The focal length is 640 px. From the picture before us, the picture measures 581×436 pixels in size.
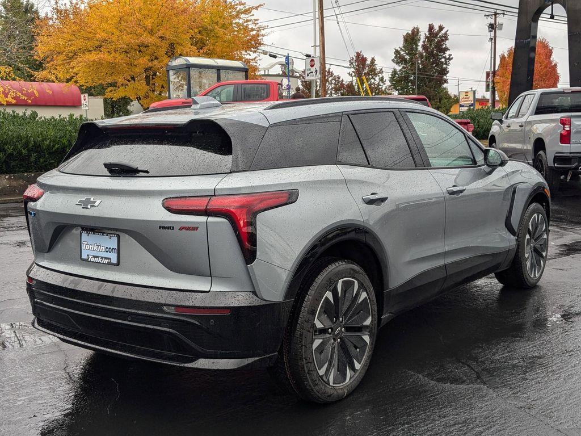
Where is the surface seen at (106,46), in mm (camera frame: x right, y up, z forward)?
(-7438, 6911, 25719)

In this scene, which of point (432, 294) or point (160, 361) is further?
point (432, 294)

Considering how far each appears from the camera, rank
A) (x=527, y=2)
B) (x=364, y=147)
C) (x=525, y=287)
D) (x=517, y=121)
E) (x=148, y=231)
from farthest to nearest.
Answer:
(x=527, y=2) → (x=517, y=121) → (x=525, y=287) → (x=364, y=147) → (x=148, y=231)

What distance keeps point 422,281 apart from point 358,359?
0.84 meters

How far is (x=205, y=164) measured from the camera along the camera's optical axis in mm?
3340

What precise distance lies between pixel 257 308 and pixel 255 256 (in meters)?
0.27

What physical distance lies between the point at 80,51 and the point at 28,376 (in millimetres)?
24282

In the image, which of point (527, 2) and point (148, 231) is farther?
point (527, 2)

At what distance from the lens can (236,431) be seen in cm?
334

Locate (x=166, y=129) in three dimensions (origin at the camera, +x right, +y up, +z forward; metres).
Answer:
(-0.70, 0.50, 3.57)

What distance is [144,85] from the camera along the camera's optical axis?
2753 centimetres

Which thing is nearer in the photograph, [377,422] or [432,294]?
[377,422]

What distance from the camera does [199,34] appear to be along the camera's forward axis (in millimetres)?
29266

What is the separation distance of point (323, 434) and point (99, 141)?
220 cm

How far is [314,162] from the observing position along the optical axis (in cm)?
371

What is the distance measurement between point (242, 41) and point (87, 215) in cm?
2891

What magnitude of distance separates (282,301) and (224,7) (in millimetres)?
28884

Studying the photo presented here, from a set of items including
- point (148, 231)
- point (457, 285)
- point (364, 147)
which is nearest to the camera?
point (148, 231)

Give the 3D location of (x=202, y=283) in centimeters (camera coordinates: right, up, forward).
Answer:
(-43, -32, 316)

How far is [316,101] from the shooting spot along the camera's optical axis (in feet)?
13.5

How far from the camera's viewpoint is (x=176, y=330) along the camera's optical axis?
10.4 feet

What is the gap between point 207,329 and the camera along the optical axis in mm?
3150

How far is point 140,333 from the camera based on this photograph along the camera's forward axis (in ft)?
10.7
